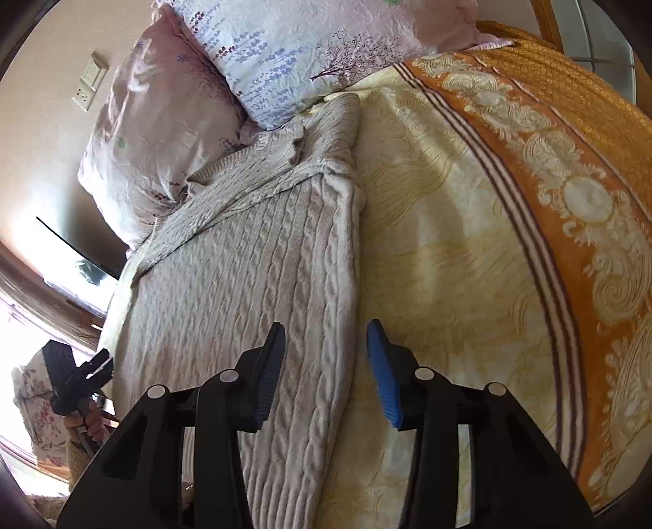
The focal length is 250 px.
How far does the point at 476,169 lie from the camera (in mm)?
134

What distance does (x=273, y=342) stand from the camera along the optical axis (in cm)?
10.1

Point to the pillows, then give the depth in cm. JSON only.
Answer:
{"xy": [285, 53], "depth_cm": 26.2}

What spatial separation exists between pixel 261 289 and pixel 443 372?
0.135m

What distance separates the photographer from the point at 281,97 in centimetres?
33.2

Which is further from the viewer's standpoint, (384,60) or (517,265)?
(384,60)

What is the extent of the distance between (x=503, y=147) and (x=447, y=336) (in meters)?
0.139

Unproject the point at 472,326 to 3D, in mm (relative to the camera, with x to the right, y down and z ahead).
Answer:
(65, 28, 96)

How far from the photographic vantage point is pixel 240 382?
0.239 ft

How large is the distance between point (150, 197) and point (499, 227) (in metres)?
0.596

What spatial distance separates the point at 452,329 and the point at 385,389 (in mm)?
46

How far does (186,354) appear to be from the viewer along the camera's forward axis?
0.197m

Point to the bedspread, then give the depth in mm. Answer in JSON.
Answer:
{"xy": [448, 244], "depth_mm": 123}

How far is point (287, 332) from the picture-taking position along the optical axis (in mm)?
148

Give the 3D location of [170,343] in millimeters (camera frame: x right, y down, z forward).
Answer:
(-168, 86, 225)

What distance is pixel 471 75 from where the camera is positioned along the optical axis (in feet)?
0.624

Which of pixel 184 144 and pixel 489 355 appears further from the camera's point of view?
pixel 184 144

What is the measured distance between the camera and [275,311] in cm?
16.3

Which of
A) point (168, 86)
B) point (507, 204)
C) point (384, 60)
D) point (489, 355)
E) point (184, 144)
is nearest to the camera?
point (489, 355)
